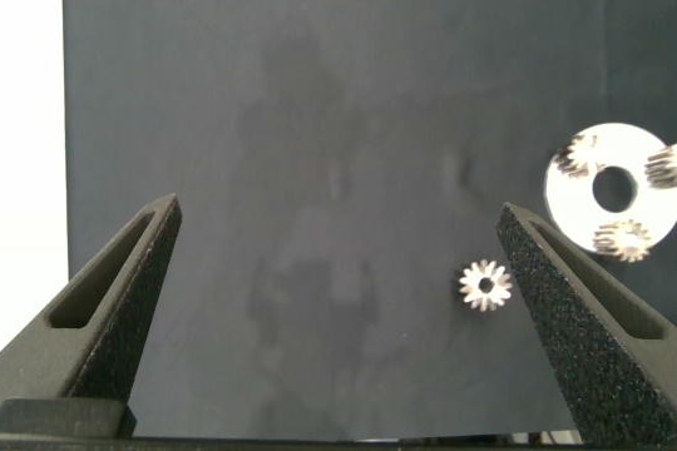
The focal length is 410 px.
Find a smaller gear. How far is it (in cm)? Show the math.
Location: (485, 286)
Edge pixels: (485, 259), (485, 311)
Apparent size = 311 − 259 = 52 px
Actual size ≈ 5.3 cm
Depth = focal length × actual size / apparent size = 410 × 5.3 / 52 = 41.8 cm
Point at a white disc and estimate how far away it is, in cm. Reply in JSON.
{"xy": [627, 143], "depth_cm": 42.9}
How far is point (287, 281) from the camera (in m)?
0.435
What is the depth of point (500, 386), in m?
0.424
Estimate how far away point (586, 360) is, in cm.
8.5
